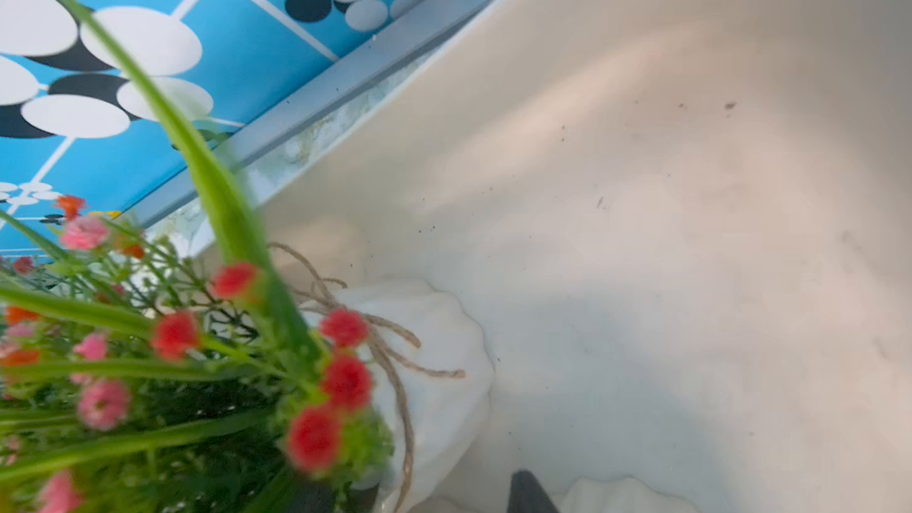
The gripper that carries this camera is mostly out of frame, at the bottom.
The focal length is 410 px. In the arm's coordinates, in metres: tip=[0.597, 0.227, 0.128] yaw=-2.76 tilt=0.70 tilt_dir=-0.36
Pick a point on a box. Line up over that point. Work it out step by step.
Box: at (690, 219)
Where the gripper would land: (537, 380)
Error right in the picture ≈ 0.055 m
Error up in the picture ≈ 0.065 m
Picture right, in the arm's axes = (cos(yaw), sin(yaw)) = (cos(-2.76), sin(-2.76)) = (-0.928, -0.372)
Picture up, in the arm's axes = (-sin(yaw), cos(yaw)) = (0.372, -0.928)
Move = error right × picture right + error up × picture up = 0.055 × (-0.928, -0.372) + 0.065 × (0.372, -0.928) = (-0.027, -0.081) m
Target = tip + move = (0.597, 0.227) + (-0.027, -0.081) = (0.570, 0.146) m
Length of the move = √((-0.027)² + (-0.081)²) = 0.085 m
Already lined up (within 0.02 m)? 0.085 ≥ 0.02, so no
